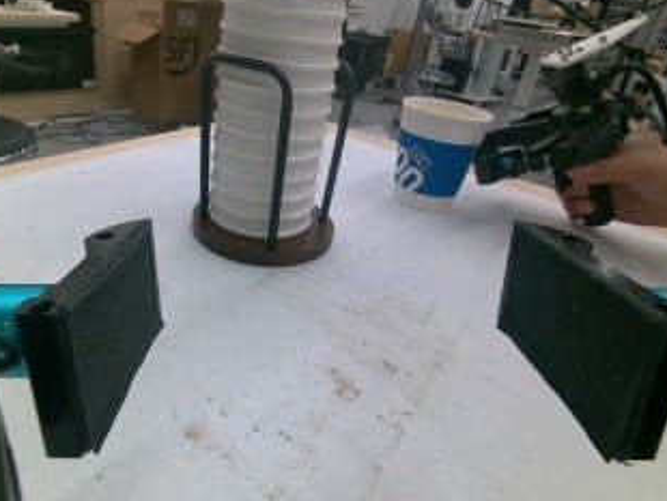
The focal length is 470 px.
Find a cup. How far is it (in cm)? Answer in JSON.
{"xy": [444, 125], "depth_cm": 39.2}
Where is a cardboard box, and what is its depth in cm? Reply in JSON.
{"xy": [173, 35], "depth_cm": 237.6}
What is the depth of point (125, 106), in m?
2.823
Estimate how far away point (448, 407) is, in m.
0.227
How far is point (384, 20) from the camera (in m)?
4.206
